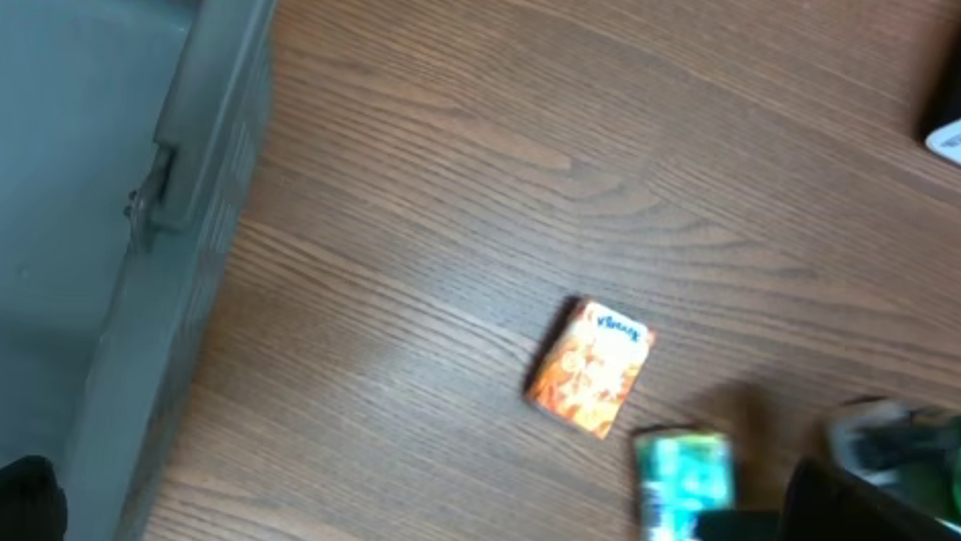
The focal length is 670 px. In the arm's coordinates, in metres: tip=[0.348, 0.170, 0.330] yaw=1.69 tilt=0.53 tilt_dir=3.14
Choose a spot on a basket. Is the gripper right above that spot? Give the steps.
Basket: pixel (5, 43)
Where the gripper would land: (350, 348)
Gap right in the image ≈ -0.217 m
Gap up in the image ≈ 0.187 m
Image right, in the arm's axes = (cos(yaw), sin(yaw)) = (cos(1.69), sin(1.69)) = (-0.119, 0.993)
Image up, in the arm's axes = (-sin(yaw), cos(yaw)) = (-0.993, -0.119)
Move = gap right × image right + gap up × image up = -0.217 × (-0.119, 0.993) + 0.187 × (-0.993, -0.119) = (-0.160, -0.238) m
New position = tip + move = (0.348, 0.170) + (-0.160, -0.238) = (0.188, -0.068) m
Distance to move = √((-0.160)² + (-0.238)²) = 0.287 m
Lined up (within 0.02 m)? 0.287 ≥ 0.02, so no
